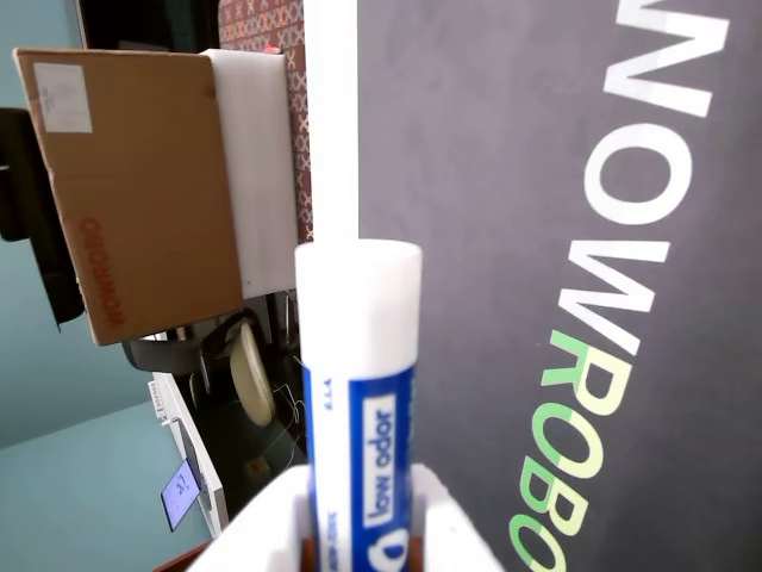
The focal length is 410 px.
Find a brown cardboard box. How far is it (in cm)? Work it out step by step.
Location: (125, 119)
Edge pixels: (110, 52), (185, 322)
Apparent size = √((185 - 110)² + (322 - 52)²) = 280 px
Actual size ≈ 40.9 cm
Distance = focal length · actual size / apparent size = 410 · 40.9 / 280 = 59.9 cm
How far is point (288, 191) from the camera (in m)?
0.756
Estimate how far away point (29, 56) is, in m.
0.486
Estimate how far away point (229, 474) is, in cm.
246.7
